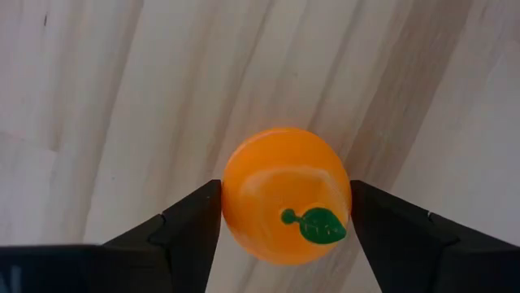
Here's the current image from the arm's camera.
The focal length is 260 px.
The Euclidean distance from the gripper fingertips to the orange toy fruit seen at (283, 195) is 2.7 centimetres.
